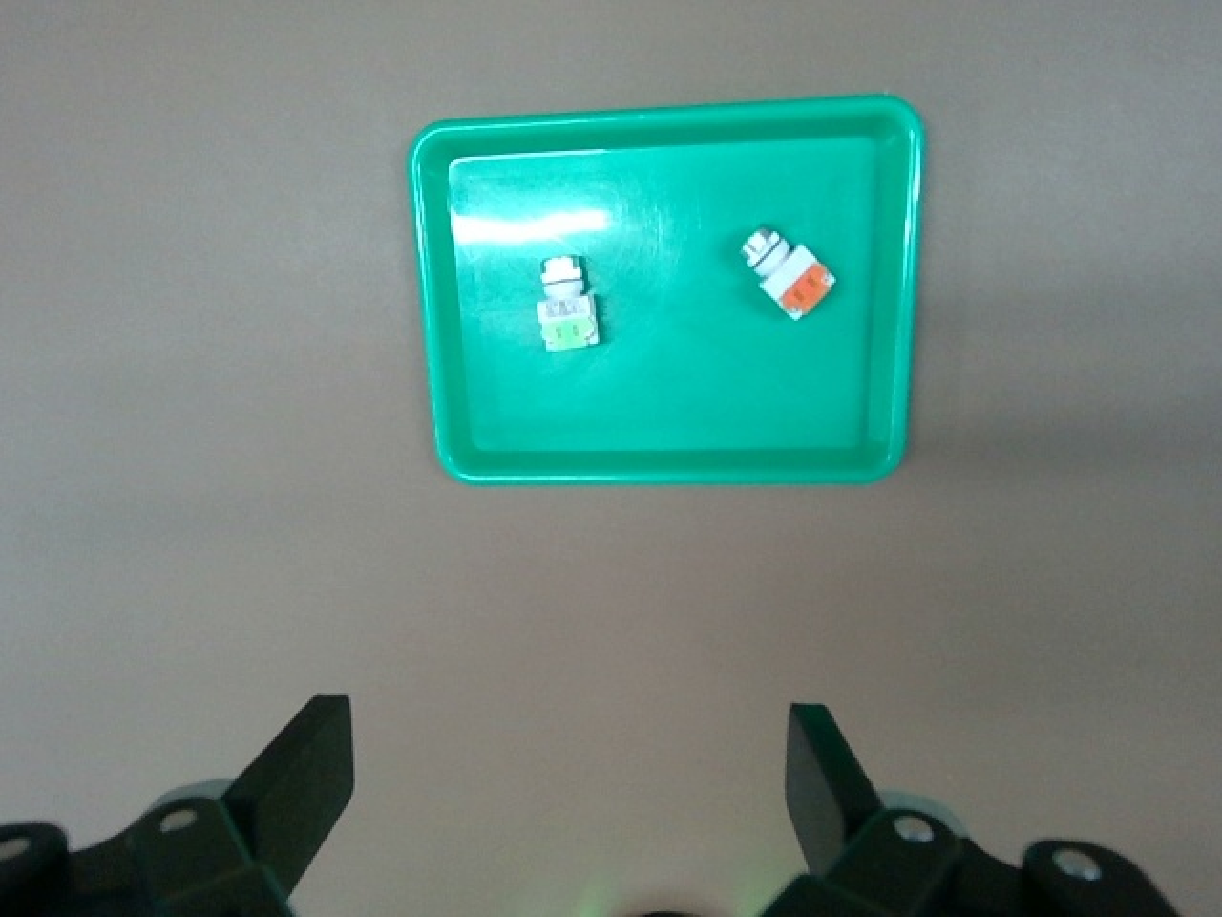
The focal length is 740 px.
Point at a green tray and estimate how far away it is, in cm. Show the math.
Position in the image: (707, 386)
Opposite edges: (421, 289), (913, 289)
Size in pixels = 913 - 421 = 492 px
Actual size: about 33.6 cm
Depth = focal length * actual size / size in pixels = 740 * 33.6 / 492 = 50.5 cm
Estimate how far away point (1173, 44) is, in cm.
45.7
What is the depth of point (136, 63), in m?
0.516
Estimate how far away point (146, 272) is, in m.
0.555
